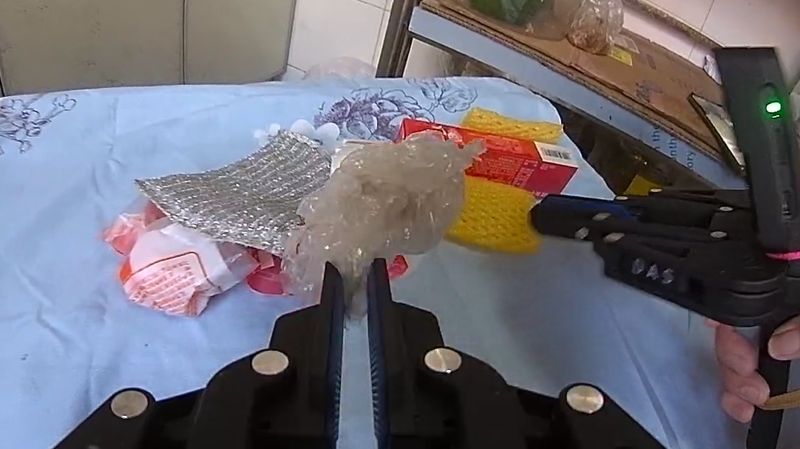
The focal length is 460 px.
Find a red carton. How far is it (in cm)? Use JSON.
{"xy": [538, 168], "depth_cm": 31.2}
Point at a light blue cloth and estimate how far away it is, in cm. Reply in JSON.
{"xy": [12, 331], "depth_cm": 16.6}
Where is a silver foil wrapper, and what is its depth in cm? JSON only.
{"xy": [247, 201], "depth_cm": 21.4}
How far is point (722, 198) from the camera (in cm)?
18.0
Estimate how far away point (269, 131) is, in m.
0.328
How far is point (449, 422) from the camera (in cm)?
6.9
